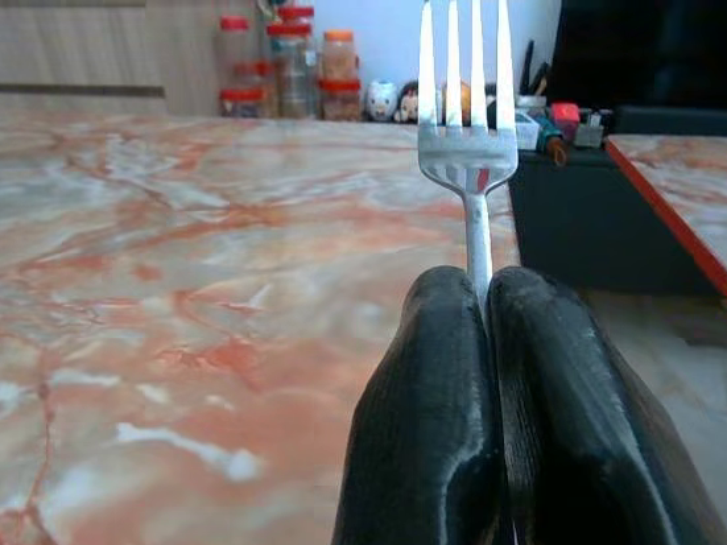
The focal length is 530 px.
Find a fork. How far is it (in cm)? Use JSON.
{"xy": [473, 159], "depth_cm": 13.1}
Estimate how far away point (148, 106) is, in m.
1.103
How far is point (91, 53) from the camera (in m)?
1.058
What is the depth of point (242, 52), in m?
1.289
